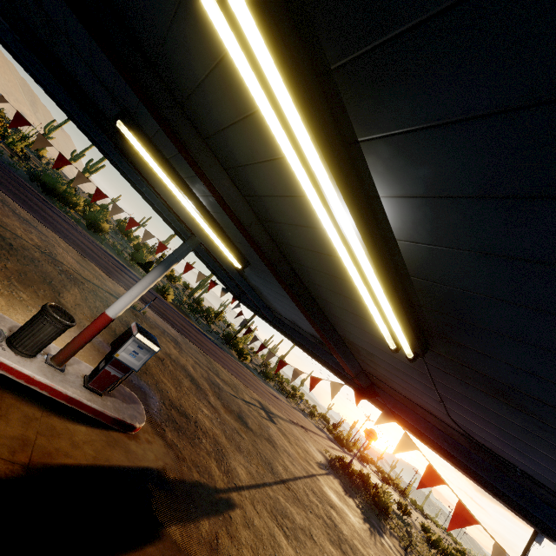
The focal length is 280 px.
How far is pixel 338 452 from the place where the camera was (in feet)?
124

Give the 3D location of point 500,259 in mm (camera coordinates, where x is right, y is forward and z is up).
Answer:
(1036, 1292, 87)

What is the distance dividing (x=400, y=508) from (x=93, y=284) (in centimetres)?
4402

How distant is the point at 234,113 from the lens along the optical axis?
1.99 metres

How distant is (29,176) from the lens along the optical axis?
20844 millimetres

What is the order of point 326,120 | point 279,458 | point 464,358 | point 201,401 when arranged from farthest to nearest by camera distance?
1. point 279,458
2. point 201,401
3. point 464,358
4. point 326,120

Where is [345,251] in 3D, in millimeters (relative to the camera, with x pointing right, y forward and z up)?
(464, 1915, 183)

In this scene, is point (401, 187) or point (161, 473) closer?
point (401, 187)

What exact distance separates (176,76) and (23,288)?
8163mm

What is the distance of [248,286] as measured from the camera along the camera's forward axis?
7508 millimetres

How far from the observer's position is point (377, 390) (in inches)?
203

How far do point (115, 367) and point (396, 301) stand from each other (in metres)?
6.24

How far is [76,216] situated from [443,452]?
94.2 feet

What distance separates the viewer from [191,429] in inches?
346

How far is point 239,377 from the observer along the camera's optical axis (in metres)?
22.4

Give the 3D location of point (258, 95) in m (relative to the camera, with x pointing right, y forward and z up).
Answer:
(-0.10, 1.35, 0.89)

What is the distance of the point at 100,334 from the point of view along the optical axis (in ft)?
29.3

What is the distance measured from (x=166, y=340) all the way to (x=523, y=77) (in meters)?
15.4

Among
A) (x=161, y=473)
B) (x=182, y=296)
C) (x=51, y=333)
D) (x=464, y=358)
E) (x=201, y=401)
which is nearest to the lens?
(x=464, y=358)

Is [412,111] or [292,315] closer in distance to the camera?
[412,111]

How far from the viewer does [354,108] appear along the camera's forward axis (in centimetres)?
126

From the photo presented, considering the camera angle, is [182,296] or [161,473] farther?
[182,296]

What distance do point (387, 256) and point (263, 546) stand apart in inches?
330
